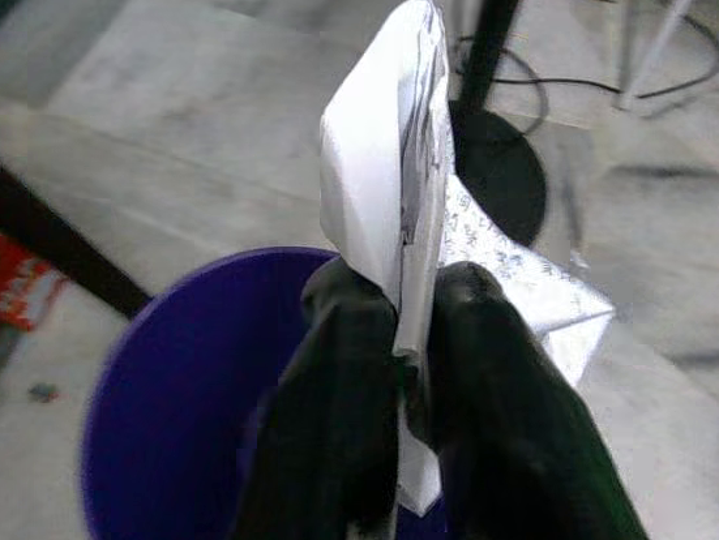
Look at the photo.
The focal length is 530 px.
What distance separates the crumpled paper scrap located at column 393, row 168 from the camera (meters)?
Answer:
Close to 0.082m.
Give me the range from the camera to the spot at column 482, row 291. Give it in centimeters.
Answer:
7.4cm, roughly.
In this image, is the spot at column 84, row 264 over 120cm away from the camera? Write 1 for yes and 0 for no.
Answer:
0
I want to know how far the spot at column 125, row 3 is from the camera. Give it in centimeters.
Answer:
Maybe 87.3cm.
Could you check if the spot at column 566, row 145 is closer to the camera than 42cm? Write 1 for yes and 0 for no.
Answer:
0
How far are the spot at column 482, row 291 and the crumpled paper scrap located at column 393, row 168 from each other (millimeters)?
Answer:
It comes to 24mm.
